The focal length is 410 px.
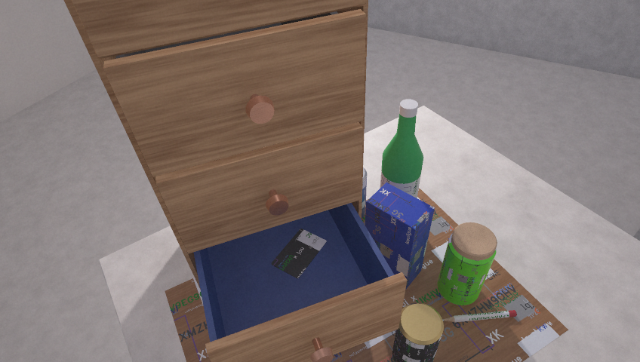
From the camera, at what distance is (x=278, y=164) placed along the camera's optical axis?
18.83 inches

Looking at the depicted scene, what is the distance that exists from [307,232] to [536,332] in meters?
0.43

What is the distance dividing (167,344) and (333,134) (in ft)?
1.67

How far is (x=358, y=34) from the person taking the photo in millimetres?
406

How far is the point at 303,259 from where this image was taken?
668 millimetres

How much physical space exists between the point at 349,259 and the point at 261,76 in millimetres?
365

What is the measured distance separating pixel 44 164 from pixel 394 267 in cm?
241.4

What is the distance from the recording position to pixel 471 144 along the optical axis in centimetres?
107.4

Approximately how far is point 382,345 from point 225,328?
0.909 ft

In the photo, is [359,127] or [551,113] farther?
[551,113]

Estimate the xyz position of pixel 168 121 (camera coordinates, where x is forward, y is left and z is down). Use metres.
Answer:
(0.394, 0.145, -0.057)

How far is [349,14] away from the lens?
39.3cm

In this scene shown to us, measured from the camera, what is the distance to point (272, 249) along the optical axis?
68.6cm

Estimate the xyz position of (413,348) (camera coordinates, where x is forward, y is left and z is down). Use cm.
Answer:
(59.8, -13.5, 24.2)

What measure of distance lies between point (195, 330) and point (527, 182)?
0.79 metres

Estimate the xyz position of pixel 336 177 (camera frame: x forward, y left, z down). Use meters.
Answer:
(0.528, -0.021, -0.004)

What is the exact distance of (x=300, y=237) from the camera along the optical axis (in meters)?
0.70

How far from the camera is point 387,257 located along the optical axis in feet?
2.46

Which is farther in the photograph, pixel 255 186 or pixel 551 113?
pixel 551 113

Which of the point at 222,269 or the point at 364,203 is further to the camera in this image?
the point at 364,203

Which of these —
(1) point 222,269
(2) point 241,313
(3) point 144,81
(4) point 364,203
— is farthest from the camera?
(4) point 364,203

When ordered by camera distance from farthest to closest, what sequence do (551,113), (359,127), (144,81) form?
(551,113) > (359,127) > (144,81)

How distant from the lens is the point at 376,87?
2820 mm
